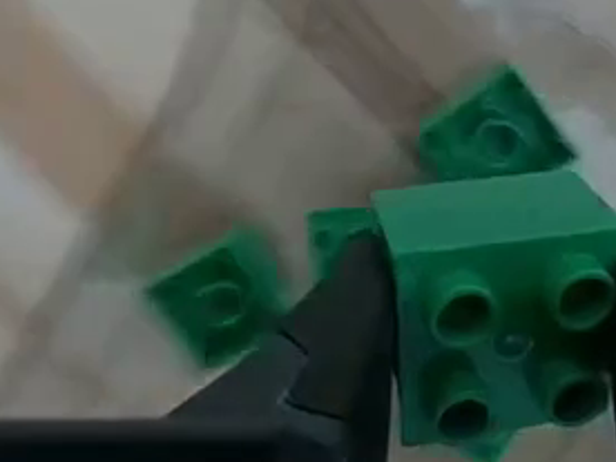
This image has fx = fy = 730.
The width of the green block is 2.5 centimetres.
